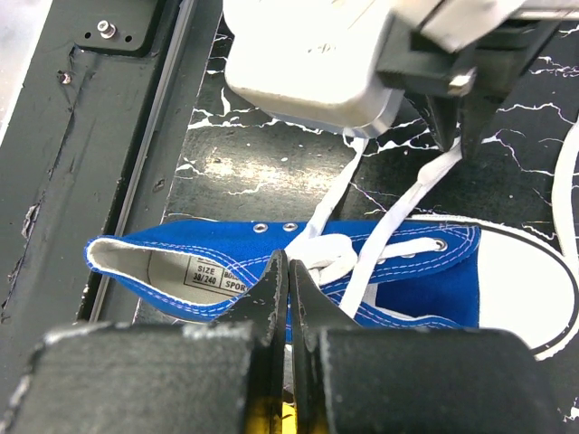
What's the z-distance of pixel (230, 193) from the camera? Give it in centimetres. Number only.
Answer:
25.7
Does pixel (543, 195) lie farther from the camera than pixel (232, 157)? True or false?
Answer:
False.
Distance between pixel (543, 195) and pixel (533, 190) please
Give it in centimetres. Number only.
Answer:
0.6
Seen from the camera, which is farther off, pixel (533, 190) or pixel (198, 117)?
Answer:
pixel (198, 117)
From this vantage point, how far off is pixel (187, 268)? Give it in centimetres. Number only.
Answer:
23.1
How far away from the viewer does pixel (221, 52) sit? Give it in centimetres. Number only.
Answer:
28.0
